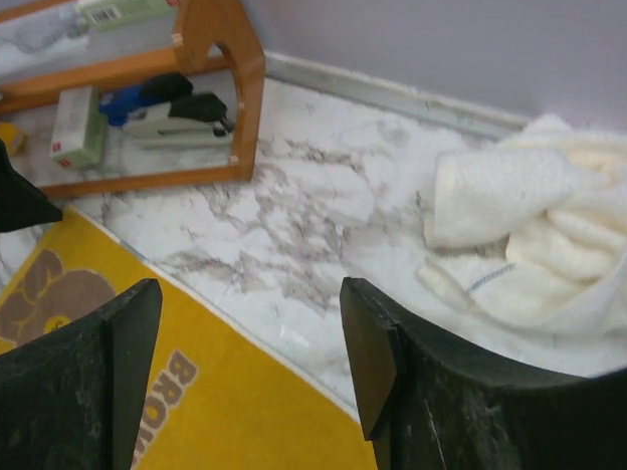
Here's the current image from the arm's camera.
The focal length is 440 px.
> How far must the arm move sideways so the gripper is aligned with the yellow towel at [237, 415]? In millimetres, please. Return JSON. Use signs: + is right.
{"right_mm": -24}
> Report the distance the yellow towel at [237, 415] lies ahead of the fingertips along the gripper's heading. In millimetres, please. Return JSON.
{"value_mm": 44}
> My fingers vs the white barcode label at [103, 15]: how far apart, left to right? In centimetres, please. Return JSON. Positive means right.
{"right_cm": -15.2}
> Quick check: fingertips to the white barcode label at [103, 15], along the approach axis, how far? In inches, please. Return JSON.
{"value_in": 13.8}
